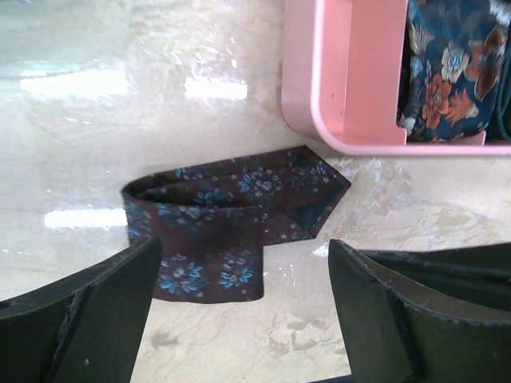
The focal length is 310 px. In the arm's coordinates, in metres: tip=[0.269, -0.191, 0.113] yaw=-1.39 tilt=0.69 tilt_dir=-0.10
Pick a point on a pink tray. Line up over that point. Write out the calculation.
Pink tray: pixel (338, 40)
Where the gripper would land: (231, 223)
Offset right in the image ≈ 0.092 m
Offset up in the image ≈ 0.125 m
Image right, in the arm's axes = (cos(yaw), sin(yaw)) = (cos(-1.39), sin(-1.39)) = (0.180, -0.984)
Image up, in the arm's axes = (-sin(yaw), cos(yaw)) = (0.984, 0.180)
Move = offset right × image right + offset up × image up = 0.092 × (0.180, -0.984) + 0.125 × (0.984, 0.180) = (0.140, -0.068) m
Goal = tip + move = (0.269, -0.191) + (0.140, -0.068) = (0.409, -0.259) m
Length of the move = √(0.140² + (-0.068)²) = 0.156 m
Lined up before the move (within 0.02 m)? 0.156 ≥ 0.02, so no
